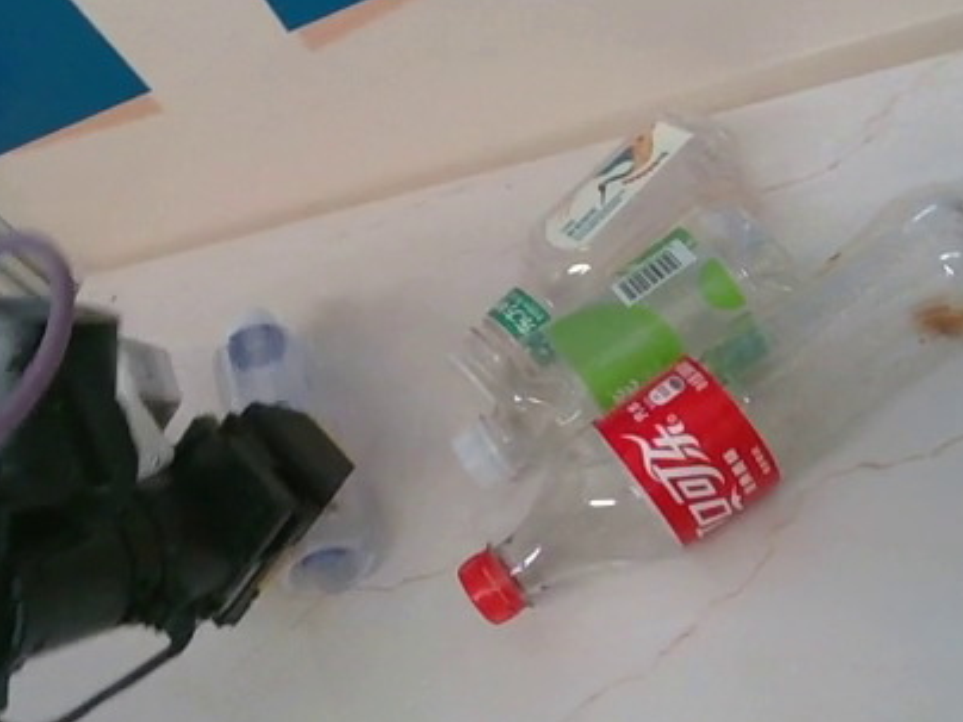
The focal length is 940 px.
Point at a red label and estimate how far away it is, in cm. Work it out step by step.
Location: (680, 434)
Edge pixels: (644, 386), (738, 513)
Span in the image = √((738 - 644)² + (513 - 386)²) = 158 px
Real span ≈ 6.0 cm
Distance from the camera = focal length · real span / span in the image = 940 · 6.0 / 158 = 35.7 cm
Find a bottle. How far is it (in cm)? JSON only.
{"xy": [930, 279], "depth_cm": 35.6}
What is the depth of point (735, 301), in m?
0.376
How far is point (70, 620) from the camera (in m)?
0.324
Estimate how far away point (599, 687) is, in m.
0.378
